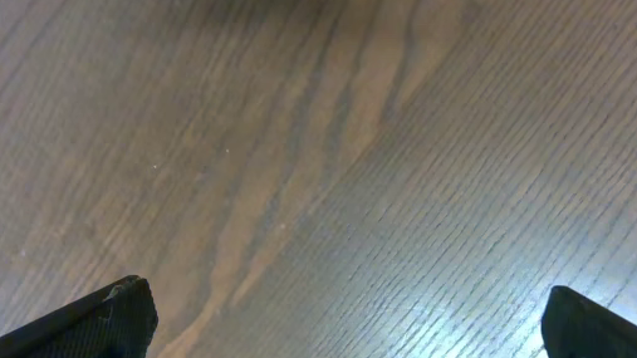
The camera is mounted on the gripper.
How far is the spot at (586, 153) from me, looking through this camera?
~7.8 inches.
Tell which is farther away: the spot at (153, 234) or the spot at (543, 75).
The spot at (153, 234).
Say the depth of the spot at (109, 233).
~10.5 inches.
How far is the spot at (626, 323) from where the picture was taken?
~2.8 inches.
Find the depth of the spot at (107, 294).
~3.5 inches.
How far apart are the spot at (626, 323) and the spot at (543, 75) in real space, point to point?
~6.3 inches.
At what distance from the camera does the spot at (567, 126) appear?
~7.8 inches.
